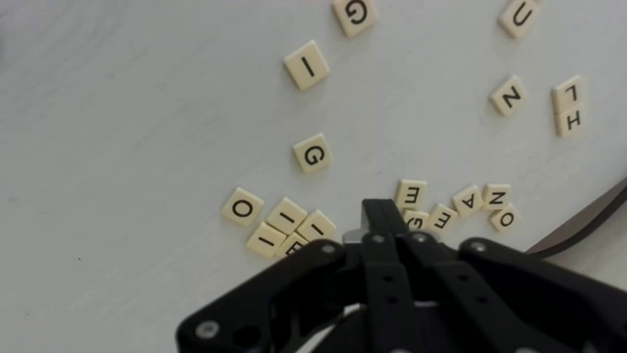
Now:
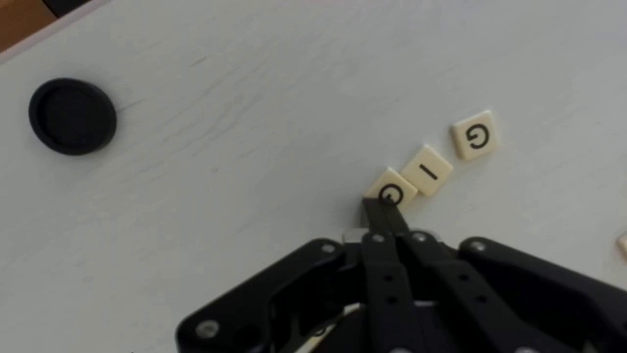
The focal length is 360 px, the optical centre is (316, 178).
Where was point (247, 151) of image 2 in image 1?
[135, 54]
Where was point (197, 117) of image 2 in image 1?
[72, 23]
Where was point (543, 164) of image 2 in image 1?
[419, 34]
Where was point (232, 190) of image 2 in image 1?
[130, 95]
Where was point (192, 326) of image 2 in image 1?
on the gripper
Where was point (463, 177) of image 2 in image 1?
[349, 54]
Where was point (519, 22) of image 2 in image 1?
out of view
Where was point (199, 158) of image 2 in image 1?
[87, 67]
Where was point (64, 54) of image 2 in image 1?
out of view
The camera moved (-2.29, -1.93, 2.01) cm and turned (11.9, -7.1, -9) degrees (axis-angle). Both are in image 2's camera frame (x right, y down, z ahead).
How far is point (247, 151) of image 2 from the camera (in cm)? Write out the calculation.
Match in image 1: (135, 54)
Lens distortion: small
With the camera's turn undone = (135, 54) rotated by (-11.9, 7.1, 9) degrees = (209, 116)
Parallax in x = 209 - 247 = -38 px
Pixels from centre = 209 - 316 = -107 px
Depth = (focal length · move right - pixels from centre · move ahead) / parallax = (360 · (-2.29) - (-107) · 2.01) / (-38) = (-824.4 - (-215.07)) / (-38) = -609.33 / (-38) = 16.0 cm
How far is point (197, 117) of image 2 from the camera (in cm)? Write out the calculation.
Match in image 1: (72, 23)
Lens distortion: small
With the camera's turn undone = (72, 23) rotated by (-11.9, 7.1, 9) degrees = (164, 85)
Parallax in x = 164 - 197 = -33 px
Pixels from centre = 164 - 316 = -152 px
Depth = (focal length · move right - pixels from centre · move ahead) / parallax = (360 · (-2.29) - (-152) · 2.01) / (-33) = (-824.4 - (-305.52)) / (-33) = -518.88 / (-33) = 15.7 cm
